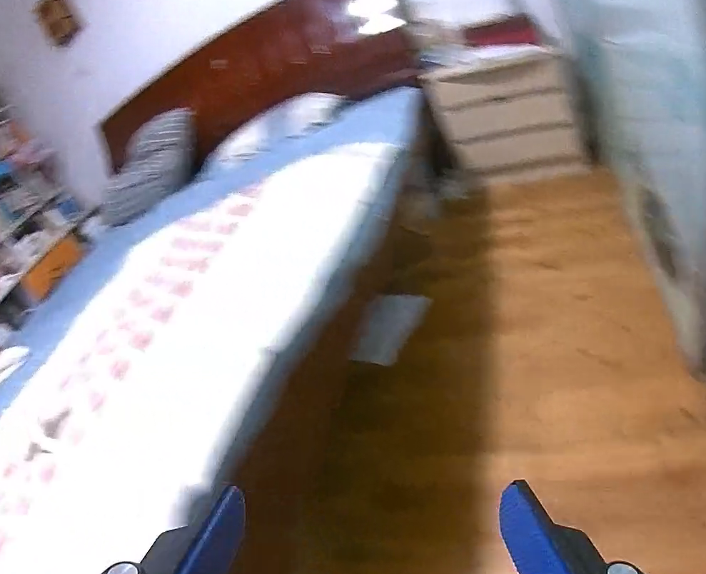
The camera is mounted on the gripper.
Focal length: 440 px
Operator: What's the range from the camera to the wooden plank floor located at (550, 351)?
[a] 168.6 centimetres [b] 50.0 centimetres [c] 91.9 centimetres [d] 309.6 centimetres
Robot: [c]
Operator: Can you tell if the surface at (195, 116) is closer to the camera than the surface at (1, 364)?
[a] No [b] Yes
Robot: [a]
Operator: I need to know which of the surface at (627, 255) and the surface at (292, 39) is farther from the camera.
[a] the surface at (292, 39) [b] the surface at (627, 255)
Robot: [a]
